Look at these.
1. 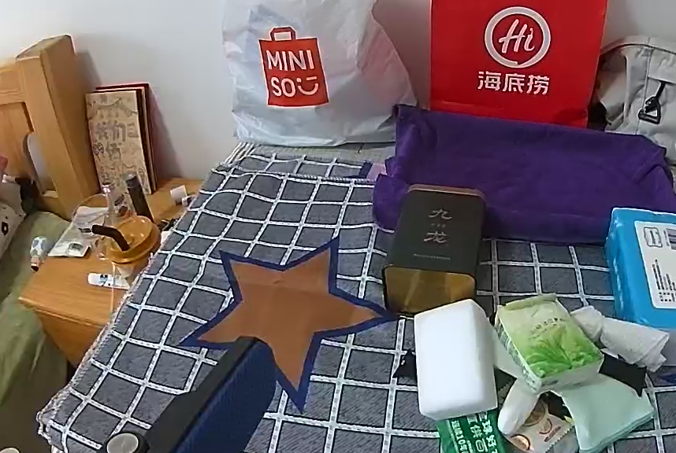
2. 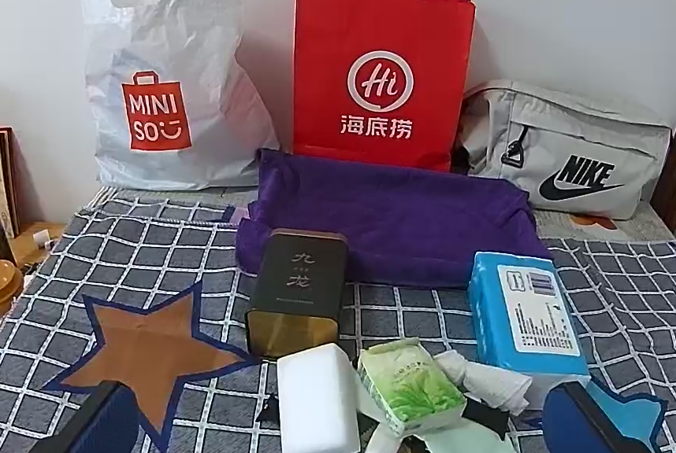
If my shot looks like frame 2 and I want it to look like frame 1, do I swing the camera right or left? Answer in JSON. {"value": "left"}
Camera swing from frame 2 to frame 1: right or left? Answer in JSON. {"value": "left"}
